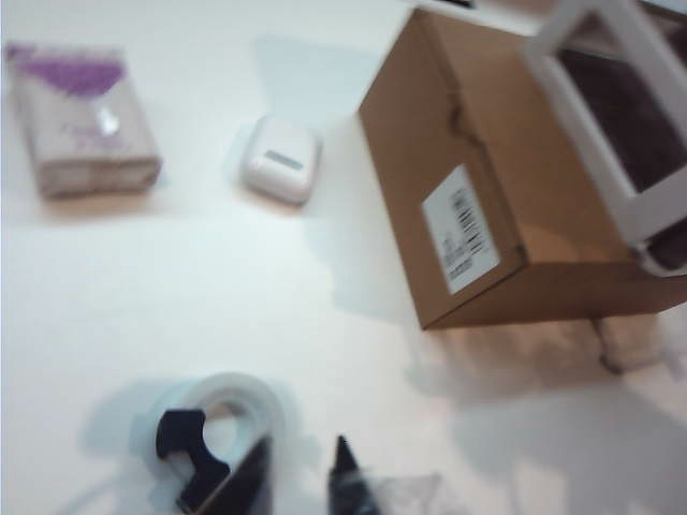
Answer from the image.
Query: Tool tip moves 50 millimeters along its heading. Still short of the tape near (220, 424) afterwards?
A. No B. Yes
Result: B. Yes
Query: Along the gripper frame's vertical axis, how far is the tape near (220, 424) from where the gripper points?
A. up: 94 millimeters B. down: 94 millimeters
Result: B. down: 94 millimeters
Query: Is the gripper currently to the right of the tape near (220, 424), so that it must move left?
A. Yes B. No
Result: A. Yes
